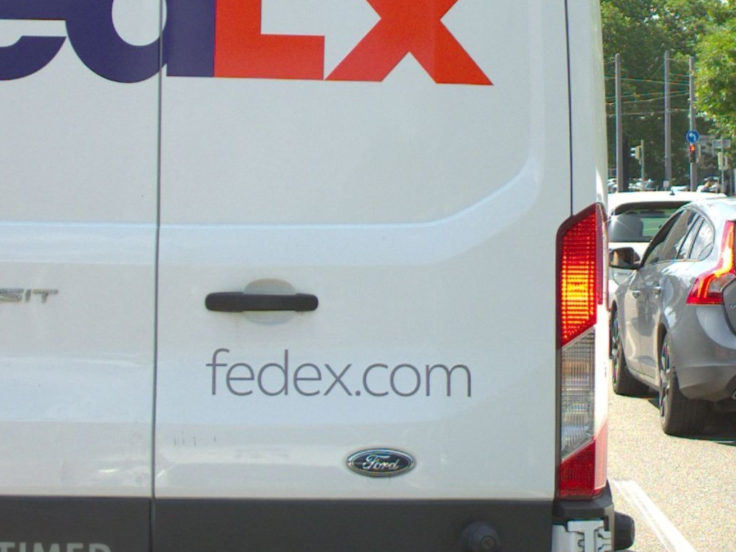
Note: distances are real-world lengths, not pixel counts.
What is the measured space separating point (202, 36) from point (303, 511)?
1017 mm

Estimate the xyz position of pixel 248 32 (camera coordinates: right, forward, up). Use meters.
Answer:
(-0.25, 5.22, 0.51)

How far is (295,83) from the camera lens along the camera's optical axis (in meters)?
5.17

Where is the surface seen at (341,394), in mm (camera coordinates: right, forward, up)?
(-55, 5171, -248)

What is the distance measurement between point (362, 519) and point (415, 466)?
0.16 meters

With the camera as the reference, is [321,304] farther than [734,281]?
No

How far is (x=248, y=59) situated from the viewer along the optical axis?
17.1 ft

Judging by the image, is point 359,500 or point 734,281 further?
point 734,281

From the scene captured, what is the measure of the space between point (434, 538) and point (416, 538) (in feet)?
0.12

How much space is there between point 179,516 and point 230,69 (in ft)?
3.10

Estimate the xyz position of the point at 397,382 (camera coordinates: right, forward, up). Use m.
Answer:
(0.06, 5.15, -0.22)

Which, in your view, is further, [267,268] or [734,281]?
[734,281]

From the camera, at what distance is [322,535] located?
512cm

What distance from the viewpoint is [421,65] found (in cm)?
519

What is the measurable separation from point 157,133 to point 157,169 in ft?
0.26

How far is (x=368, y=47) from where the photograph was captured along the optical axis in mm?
5175

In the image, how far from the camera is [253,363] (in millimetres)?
5152

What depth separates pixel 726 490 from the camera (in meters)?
12.5

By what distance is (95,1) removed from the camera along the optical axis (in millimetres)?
5184

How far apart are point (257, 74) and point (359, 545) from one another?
3.30 feet

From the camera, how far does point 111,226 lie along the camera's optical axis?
16.9 feet
